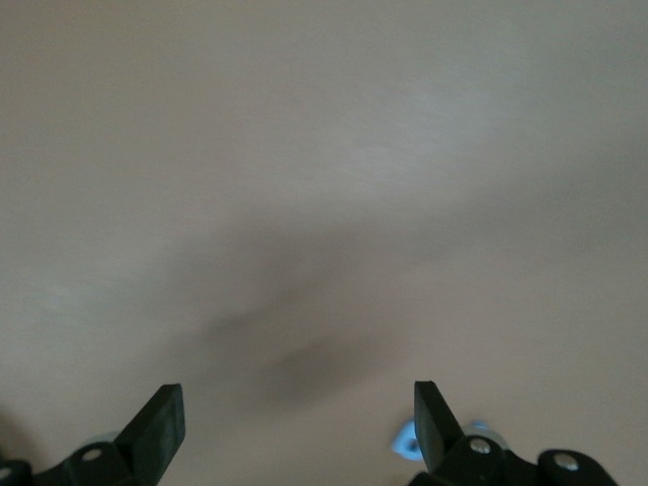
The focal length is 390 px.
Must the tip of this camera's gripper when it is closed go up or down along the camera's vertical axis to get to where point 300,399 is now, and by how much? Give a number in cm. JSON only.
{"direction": "down", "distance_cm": 6.0}

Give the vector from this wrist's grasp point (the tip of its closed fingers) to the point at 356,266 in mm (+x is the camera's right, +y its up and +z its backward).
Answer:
(33, 44, -123)

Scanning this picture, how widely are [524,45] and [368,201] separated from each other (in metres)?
0.149

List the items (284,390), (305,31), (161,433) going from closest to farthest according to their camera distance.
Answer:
(161,433) < (305,31) < (284,390)

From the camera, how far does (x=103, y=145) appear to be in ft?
0.936

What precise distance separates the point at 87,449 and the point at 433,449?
100 mm

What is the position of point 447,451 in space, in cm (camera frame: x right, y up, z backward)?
(3.4, -5.9, -11.1)

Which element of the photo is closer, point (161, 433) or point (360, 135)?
point (161, 433)

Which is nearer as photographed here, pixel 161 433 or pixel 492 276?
pixel 161 433

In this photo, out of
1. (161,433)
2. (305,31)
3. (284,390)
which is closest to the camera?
(161,433)

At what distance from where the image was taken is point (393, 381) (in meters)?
0.296

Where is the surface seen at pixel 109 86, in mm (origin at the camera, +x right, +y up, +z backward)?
(-156, 114, -280)

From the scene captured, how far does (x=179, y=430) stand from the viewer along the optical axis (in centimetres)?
14.5

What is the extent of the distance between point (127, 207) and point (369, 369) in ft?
0.716

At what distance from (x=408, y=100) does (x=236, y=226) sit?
15.1 centimetres

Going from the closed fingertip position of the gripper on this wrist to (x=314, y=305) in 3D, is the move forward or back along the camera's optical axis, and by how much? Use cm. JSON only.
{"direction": "forward", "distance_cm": 12.8}

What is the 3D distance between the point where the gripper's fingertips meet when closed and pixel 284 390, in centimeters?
14.9

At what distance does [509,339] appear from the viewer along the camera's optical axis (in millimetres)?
288

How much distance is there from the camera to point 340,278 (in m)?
0.289

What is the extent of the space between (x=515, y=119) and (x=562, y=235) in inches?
3.47

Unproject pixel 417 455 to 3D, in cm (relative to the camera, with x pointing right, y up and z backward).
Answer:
(7.1, -16.3, -30.2)

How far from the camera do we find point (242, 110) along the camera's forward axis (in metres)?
0.277

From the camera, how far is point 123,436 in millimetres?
114

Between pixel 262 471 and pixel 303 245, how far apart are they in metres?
0.186

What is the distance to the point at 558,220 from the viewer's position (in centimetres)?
27.6

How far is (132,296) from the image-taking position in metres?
0.300

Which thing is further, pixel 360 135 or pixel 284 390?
pixel 284 390
